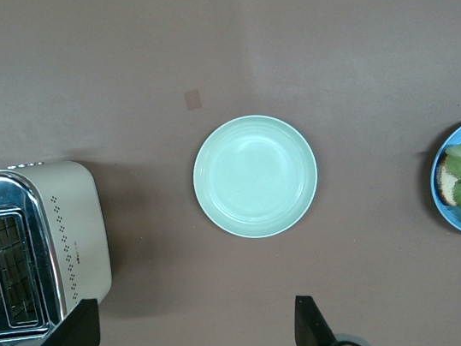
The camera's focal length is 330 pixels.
Prompt: Moving sideways at a steady speed, the toaster would exit the picture quickest by heading which way, right or left?
Response: left

Prompt: Would the toaster survive a crop that discards the left half of the image?
Response: no

